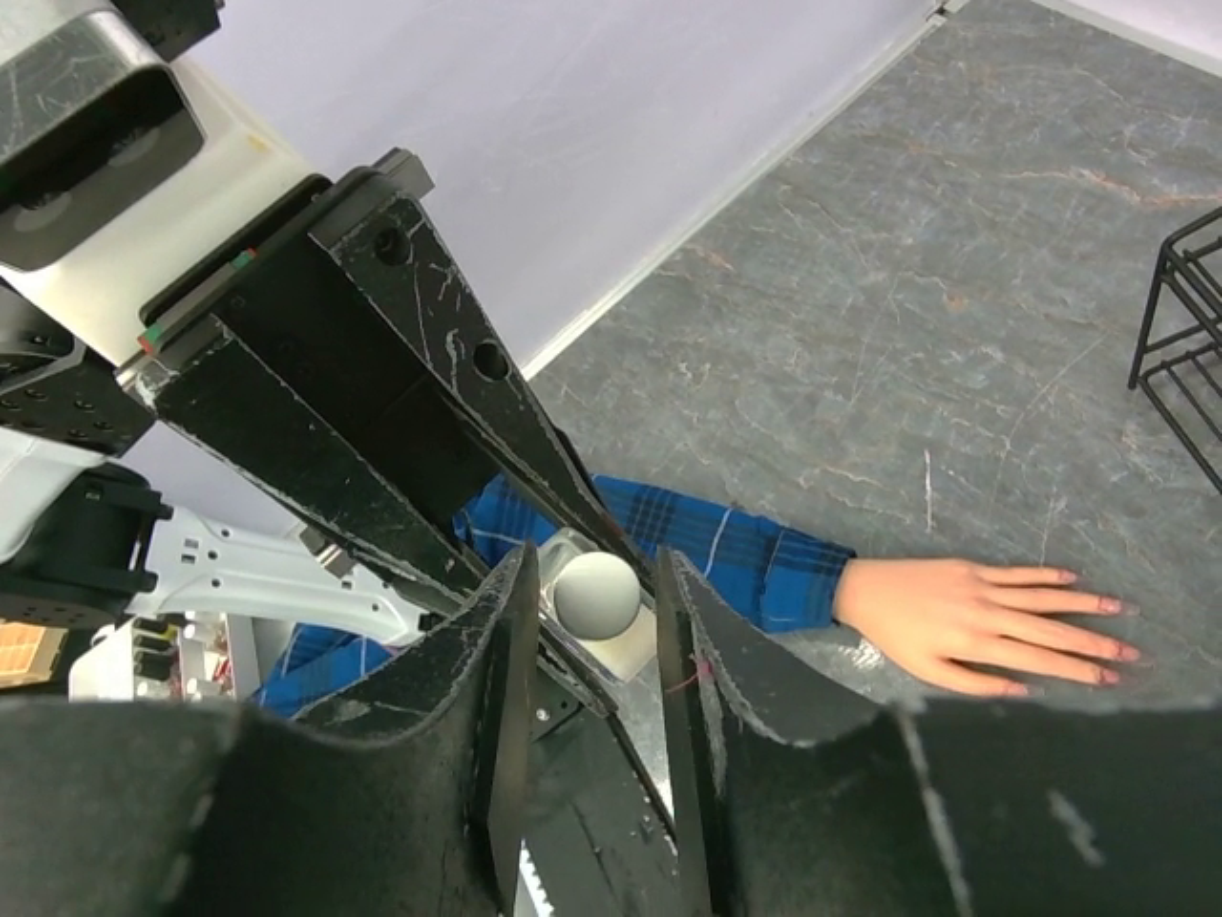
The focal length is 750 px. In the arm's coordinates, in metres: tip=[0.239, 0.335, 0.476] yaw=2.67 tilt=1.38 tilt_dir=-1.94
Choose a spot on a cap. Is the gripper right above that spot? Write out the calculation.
Cap: at (596, 595)
Going straight down, the gripper lands at: (597, 564)
Offset right in the picture ~ 0.003 m
Offset up in the picture ~ -0.008 m
Picture right, in the arm's axes = (cos(yaw), sin(yaw)) = (cos(2.67), sin(2.67)) = (-0.891, 0.454)
Picture up, in the arm's axes = (-sin(yaw), cos(yaw)) = (-0.454, -0.891)
Move = offset right * picture right + offset up * picture up = 0.003 * (-0.891, 0.454) + (-0.008) * (-0.454, -0.891) = (0.001, 0.008) m
New position = tip + move = (0.239, 0.335) + (0.001, 0.008) = (0.240, 0.343) m
Distance to move = sqrt(0.001**2 + 0.008**2) = 0.008 m
Lined up (within 0.02 m)? 0.008 < 0.02, so yes
